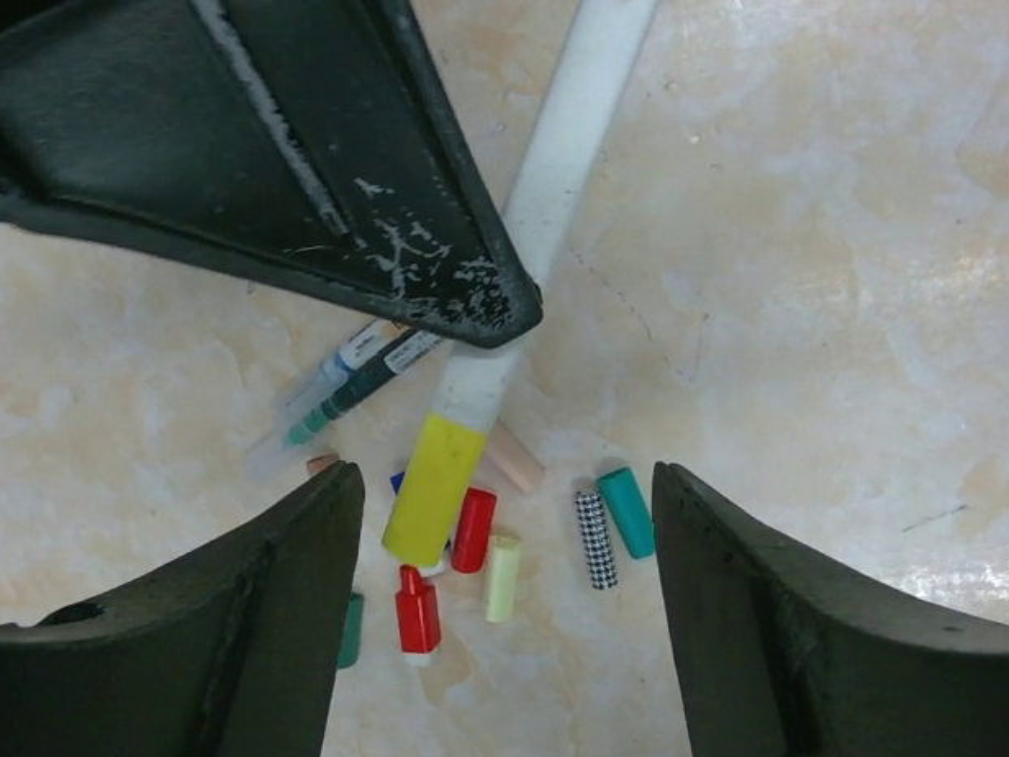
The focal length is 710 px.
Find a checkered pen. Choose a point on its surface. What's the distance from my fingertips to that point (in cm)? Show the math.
Where the fingertips would meet: pixel (506, 485), depth ≈ 14.9 cm
Checkered pen: pixel (588, 500), depth ≈ 24.8 cm
Ahead = object depth − fingertip depth = 24.8 − 14.9 = 9.9 cm
Right of the fingertips ≈ 2.9 cm
Down from the fingertips ≈ 1.8 cm
Total distance = √(ahead² + right² + down²) = √(9.9² + 2.9² + 1.8²) = 10.5 cm
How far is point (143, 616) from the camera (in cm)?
7.2
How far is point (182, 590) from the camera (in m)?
0.08
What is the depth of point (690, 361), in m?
0.24
